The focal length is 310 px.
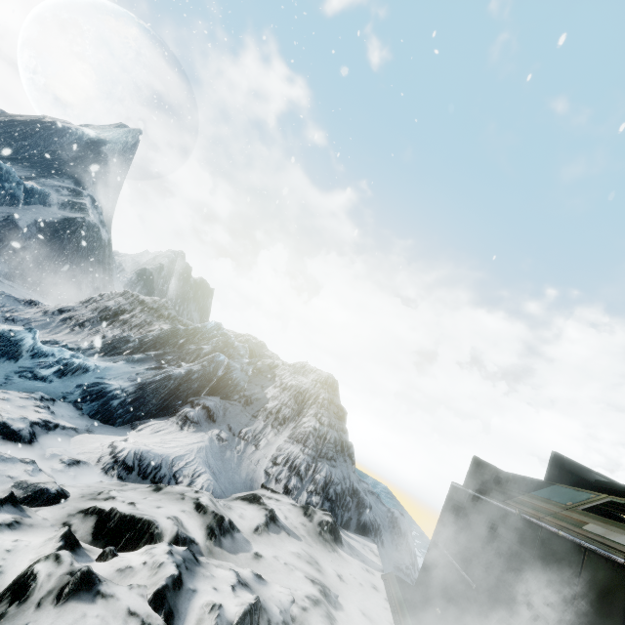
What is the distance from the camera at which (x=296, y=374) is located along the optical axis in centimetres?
1603

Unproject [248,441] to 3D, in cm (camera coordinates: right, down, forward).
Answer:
(-241, 488, 1178)

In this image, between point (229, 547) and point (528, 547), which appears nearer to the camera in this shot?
point (528, 547)

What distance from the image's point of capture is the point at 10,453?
251 inches

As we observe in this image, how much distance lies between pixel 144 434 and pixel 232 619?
7780 mm

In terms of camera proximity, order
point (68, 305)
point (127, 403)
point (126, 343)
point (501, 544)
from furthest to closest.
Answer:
1. point (68, 305)
2. point (126, 343)
3. point (127, 403)
4. point (501, 544)

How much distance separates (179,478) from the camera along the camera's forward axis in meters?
8.31

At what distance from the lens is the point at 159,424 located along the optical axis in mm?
10680

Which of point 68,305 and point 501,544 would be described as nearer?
point 501,544

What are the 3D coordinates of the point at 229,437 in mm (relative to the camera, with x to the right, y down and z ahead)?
(-3026, 4602, 11461)

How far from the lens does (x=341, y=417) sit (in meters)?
14.3

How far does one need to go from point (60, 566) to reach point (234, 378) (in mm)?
10942

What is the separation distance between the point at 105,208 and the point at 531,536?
69895 mm

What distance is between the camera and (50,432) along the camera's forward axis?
779 centimetres

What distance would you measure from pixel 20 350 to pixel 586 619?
45.3 ft

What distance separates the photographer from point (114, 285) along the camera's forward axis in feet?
151

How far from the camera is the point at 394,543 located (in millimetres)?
12266

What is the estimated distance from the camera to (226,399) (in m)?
13.4

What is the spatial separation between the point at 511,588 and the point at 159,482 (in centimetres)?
752

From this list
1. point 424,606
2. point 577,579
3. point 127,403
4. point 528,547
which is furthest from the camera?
point 127,403

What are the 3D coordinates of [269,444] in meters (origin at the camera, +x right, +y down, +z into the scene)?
(-1.66, 5.05, 11.94)

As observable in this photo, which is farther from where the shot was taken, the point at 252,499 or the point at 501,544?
the point at 252,499

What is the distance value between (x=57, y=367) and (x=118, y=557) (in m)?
8.44
